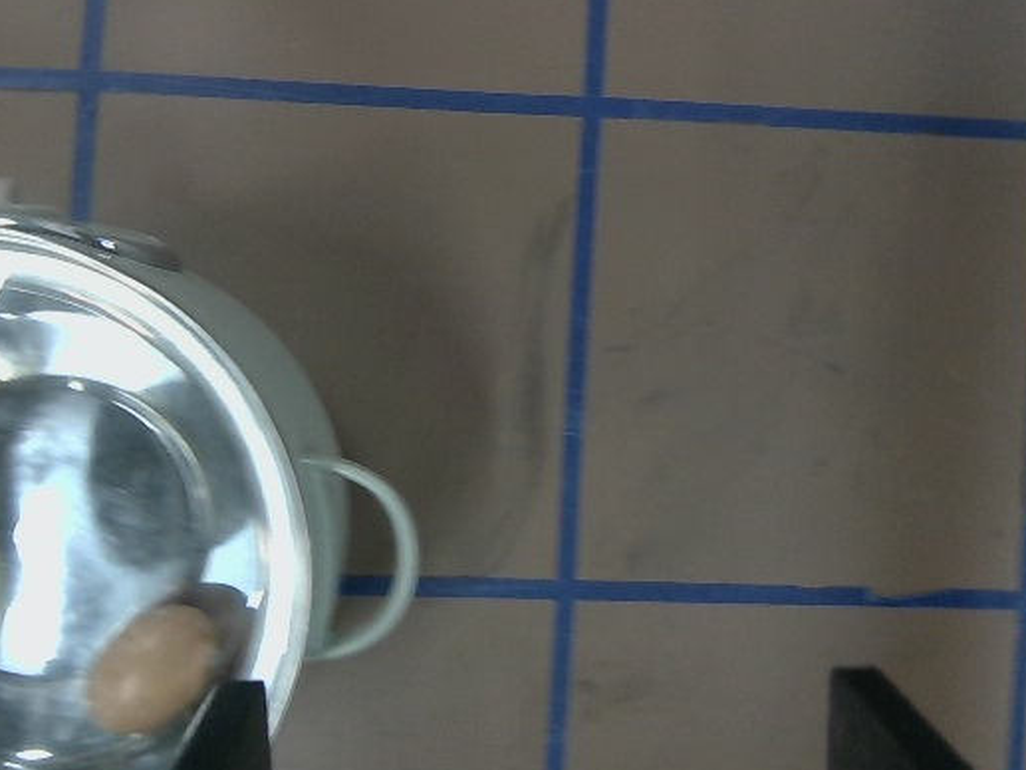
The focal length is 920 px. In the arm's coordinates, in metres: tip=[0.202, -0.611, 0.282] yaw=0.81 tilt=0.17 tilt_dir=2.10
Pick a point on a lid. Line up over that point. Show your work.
Lid: pixel (68, 503)
Where the gripper would land: (475, 518)
Gap right in the picture: about -0.166 m
Gap up in the picture: about 0.016 m
Picture right, in the arm's axes = (cos(yaw), sin(yaw)) = (cos(0.81), sin(0.81)) = (0.689, 0.724)
Picture up, in the arm's axes = (-sin(yaw), cos(yaw)) = (-0.724, 0.689)
Move = gap right * picture right + gap up * picture up = -0.166 * (0.689, 0.724) + 0.016 * (-0.724, 0.689) = (-0.126, -0.109) m
Goal = tip + move = (0.202, -0.611) + (-0.126, -0.109) = (0.076, -0.720) m
Distance to move = sqrt((-0.126)^2 + (-0.109)^2) = 0.167 m
Lined up before the move (within 0.02 m)? 0.167 >= 0.02, so no
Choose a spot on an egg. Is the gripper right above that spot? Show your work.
Egg: pixel (157, 667)
Where the gripper would land: (475, 518)
Gap right in the picture: about -0.121 m
Gap up in the picture: about -0.042 m
Picture right, in the arm's axes = (cos(yaw), sin(yaw)) = (cos(0.81), sin(0.81)) = (0.689, 0.724)
Picture up, in the arm's axes = (-sin(yaw), cos(yaw)) = (-0.724, 0.689)
Move = gap right * picture right + gap up * picture up = -0.121 * (0.689, 0.724) + (-0.042) * (-0.724, 0.689) = (-0.053, -0.117) m
Goal = tip + move = (0.202, -0.611) + (-0.053, -0.117) = (0.149, -0.728) m
Distance to move = sqrt((-0.053)^2 + (-0.117)^2) = 0.128 m
Lined up (within 0.02 m)? 0.128 >= 0.02, so no
